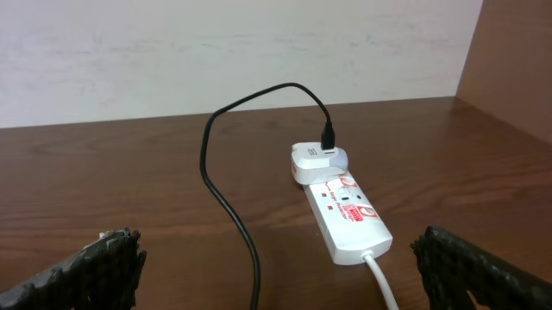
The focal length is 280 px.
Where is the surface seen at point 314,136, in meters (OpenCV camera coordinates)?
(0.075, -0.032, 0.516)

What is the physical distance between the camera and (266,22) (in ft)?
1.768

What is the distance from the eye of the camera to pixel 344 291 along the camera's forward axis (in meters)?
0.255

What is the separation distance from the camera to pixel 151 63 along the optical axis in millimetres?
543

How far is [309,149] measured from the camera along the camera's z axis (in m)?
0.359

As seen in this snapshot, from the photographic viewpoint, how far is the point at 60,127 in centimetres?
58.2

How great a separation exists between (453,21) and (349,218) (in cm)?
54.7

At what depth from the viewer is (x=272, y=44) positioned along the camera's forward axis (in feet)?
1.839

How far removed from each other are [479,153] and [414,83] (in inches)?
10.28

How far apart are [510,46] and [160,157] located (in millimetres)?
670

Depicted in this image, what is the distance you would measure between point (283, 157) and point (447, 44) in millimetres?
472

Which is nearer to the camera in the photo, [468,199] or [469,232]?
[469,232]

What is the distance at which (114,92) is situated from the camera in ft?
1.837

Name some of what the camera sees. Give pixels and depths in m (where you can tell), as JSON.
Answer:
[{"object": "white adapter", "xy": [318, 162], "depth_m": 0.339}, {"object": "black cable", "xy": [228, 207]}, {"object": "socket", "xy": [350, 219], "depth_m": 0.298}]

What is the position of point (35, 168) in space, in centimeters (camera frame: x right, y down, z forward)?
(-38.8, 2.4, 45.2)

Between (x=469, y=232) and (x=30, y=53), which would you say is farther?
(x=30, y=53)

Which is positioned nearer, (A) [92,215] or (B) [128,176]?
(A) [92,215]

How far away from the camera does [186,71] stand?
56.1 cm
